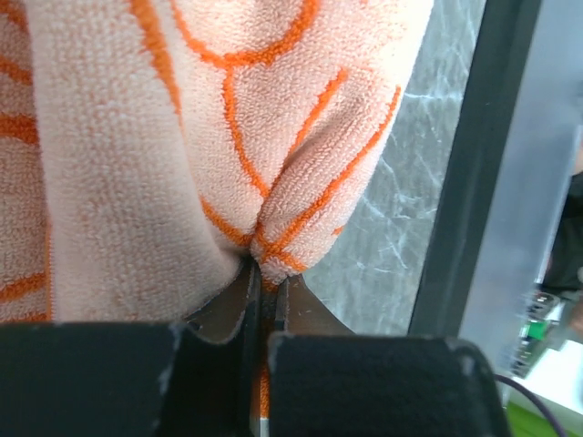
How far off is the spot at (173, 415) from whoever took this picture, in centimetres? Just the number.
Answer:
3.7
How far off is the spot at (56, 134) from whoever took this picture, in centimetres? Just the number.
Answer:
7.4
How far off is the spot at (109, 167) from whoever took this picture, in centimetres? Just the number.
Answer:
7.6
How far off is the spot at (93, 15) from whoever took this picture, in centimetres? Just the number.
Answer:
6.6
